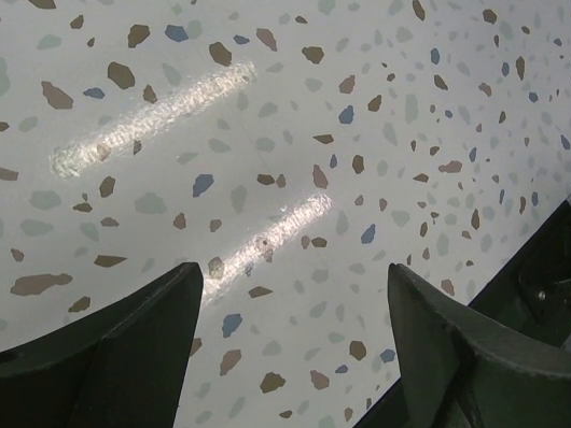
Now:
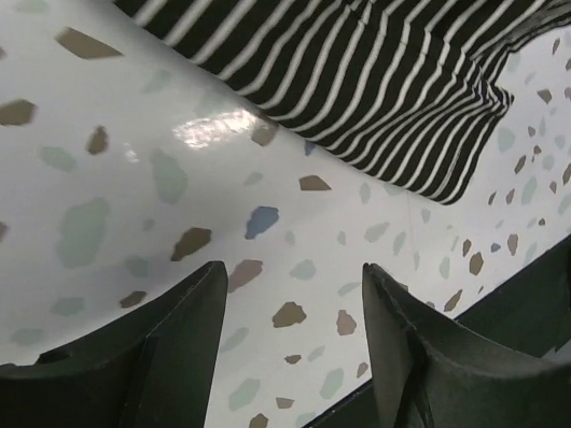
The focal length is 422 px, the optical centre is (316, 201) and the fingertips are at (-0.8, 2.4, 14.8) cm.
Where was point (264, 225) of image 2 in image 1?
[233, 326]
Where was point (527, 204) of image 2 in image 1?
[446, 254]
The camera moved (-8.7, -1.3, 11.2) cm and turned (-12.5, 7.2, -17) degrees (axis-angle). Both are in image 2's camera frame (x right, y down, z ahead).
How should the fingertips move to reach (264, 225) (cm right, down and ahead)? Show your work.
In image 1: (233, 326)
Lens distortion: small
Without the rotation = (233, 326) rotated by (12.5, -7.2, 17) degrees = (161, 197)
Parallax in x = 161 - 264 = -103 px
Pixels from centre = 161 - 316 = -155 px
Depth = (focal length × move right - pixels from centre × move ahead) / parallax = (422 × (-8.7) - (-155) × 11.2) / (-103) = (-3671.4 - (-1736)) / (-103) = -1935.4 / (-103) = 18.8 cm
Right of the camera = (x - centre x) × depth / focal length = (264 - 316) × 18.8 / 422 = -2.3 cm
Down from the camera = (y - centre y) × depth / focal length = (225 - 201) × 18.8 / 422 = 1.1 cm
Offset = (right, down, depth) - fingertips = (-2.3, 1.1, 18.8) - (-0.8, 2.4, 14.8) = (-1.5, -1.3, 4.0) cm
Between the fingers? no
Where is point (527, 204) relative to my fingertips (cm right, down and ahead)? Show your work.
In image 1: (446, 254)
Lens distortion: small
Without the rotation = (446, 254) rotated by (12.5, -7.2, 17) degrees = (382, 189)
Parallax in x = 382 - 527 = -145 px
Pixels from centre = 382 - 316 = 66 px
Depth = (focal length × move right - pixels from centre × move ahead) / parallax = (422 × (-8.7) - 66 × 11.2) / (-145) = (-3671.4 - 739.2) / (-145) = -4410.6 / (-145) = 30.4 cm
Right of the camera ≈ 15.4 cm
Down from the camera ≈ 0.3 cm
Offset = (right, down, depth) - fingertips = (15.4, 0.3, 30.4) - (-0.8, 2.4, 14.8) = (16.2, -2.1, 15.6) cm
Between the fingers? no
